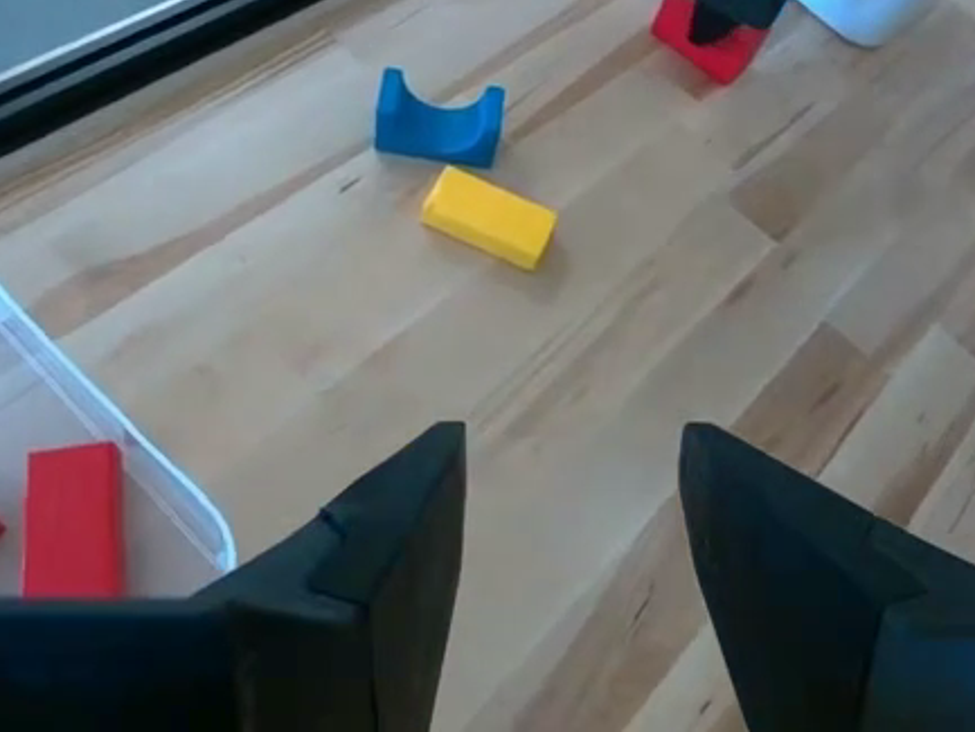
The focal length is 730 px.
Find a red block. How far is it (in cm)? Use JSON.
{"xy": [75, 474], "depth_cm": 26.2}
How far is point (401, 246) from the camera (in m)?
0.35
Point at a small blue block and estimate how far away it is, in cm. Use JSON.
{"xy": [419, 131], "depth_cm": 37.0}
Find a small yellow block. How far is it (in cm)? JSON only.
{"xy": [476, 212], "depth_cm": 35.0}
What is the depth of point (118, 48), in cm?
35.1
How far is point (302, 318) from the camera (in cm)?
32.5
